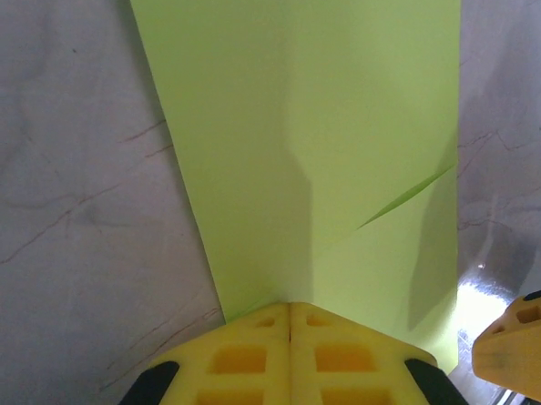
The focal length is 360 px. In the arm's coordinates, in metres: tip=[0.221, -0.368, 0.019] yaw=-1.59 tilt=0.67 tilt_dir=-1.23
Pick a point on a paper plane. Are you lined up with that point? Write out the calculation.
Paper plane: pixel (311, 131)
Where the gripper would land if it went straight down: (284, 319)
Gap right in the picture ≈ 0.006 m
Gap up in the picture ≈ 0.049 m
Picture right, in the arm's axes = (cos(yaw), sin(yaw)) = (cos(-1.59), sin(-1.59)) = (-0.019, -1.000)
Picture up, in the arm's axes = (-sin(yaw), cos(yaw)) = (1.000, -0.019)
Move = gap right · picture right + gap up · picture up = 0.006 · (-0.019, -1.000) + 0.049 · (1.000, -0.019) = (0.049, -0.007) m
New position = tip + move = (0.221, -0.368) + (0.049, -0.007) = (0.270, -0.375) m
Length of the move = √(0.049² + (-0.007)²) = 0.049 m
Lined up (within 0.02 m)? 0.049 ≥ 0.02, so no
